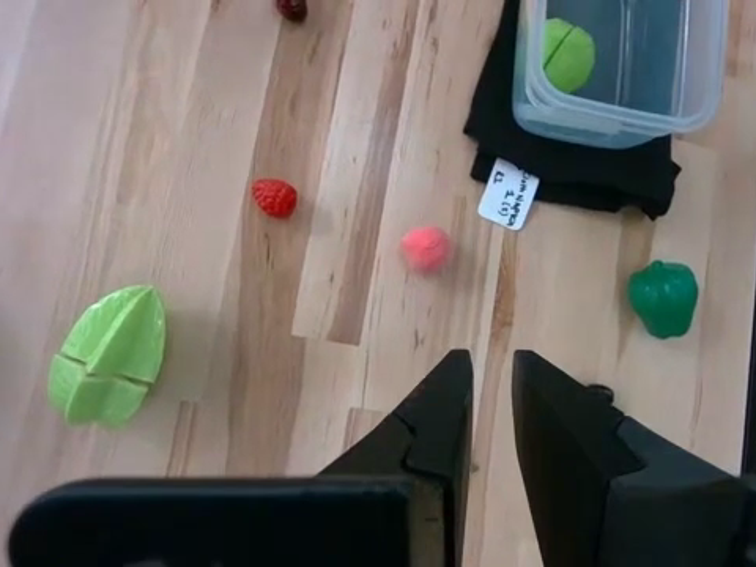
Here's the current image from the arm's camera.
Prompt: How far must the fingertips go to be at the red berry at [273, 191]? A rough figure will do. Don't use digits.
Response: Twenty-five centimetres.

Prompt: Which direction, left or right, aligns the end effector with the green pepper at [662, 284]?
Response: Right.

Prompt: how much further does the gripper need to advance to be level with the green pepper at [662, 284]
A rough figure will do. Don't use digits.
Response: Twenty-four centimetres.

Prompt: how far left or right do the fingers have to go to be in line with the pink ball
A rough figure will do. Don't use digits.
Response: Left: three centimetres.

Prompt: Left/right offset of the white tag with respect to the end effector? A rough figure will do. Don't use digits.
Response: Right: three centimetres.

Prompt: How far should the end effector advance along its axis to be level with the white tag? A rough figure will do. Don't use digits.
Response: Twenty-seven centimetres.

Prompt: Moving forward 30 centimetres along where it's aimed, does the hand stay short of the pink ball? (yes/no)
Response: No.

